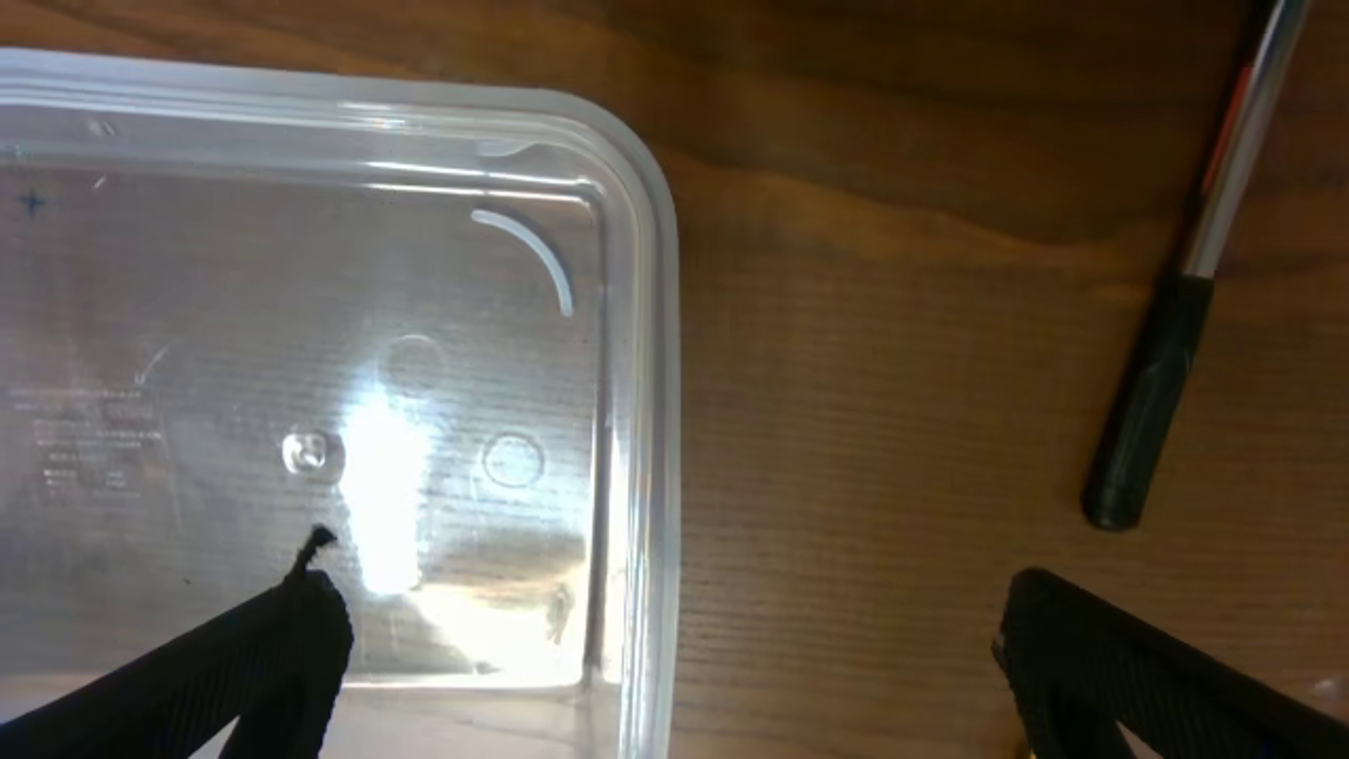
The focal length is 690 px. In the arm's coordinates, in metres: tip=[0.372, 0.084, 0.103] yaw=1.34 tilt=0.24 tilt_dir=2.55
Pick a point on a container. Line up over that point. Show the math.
Container: at (340, 277)
Where the gripper would land: (636, 415)
Error right in the picture ≈ -0.084 m
Error up in the picture ≈ 0.042 m
Picture right, in the arm's axes = (cos(yaw), sin(yaw)) = (cos(1.34), sin(1.34)) = (0.229, 0.973)
Picture up, in the arm's axes = (-sin(yaw), cos(yaw)) = (-0.973, 0.229)
Move = error right × picture right + error up × picture up = -0.084 × (0.229, 0.973) + 0.042 × (-0.973, 0.229) = (-0.060, -0.072) m
New position = tip + move = (0.372, 0.084) + (-0.060, -0.072) = (0.312, 0.012) m
Length of the move = √((-0.060)² + (-0.072)²) = 0.094 m
Lined up to begin with (within 0.02 m)? 0.094 ≥ 0.02, so no
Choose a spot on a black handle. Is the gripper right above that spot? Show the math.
Black handle: at (1168, 340)
Where the gripper would land: (636, 415)
Error right in the picture ≈ 0.160 m
Error up in the picture ≈ 0.024 m
Picture right, in the arm's axes = (cos(yaw), sin(yaw)) = (cos(1.34), sin(1.34)) = (0.229, 0.973)
Picture up, in the arm's axes = (-sin(yaw), cos(yaw)) = (-0.973, 0.229)
Move = error right × picture right + error up × picture up = 0.160 × (0.229, 0.973) + 0.024 × (-0.973, 0.229) = (0.013, 0.161) m
New position = tip + move = (0.372, 0.084) + (0.013, 0.161) = (0.385, 0.245) m
Length of the move = √(0.013² + 0.161²) = 0.162 m
Lined up (within 0.02 m)? 0.162 ≥ 0.02, so no
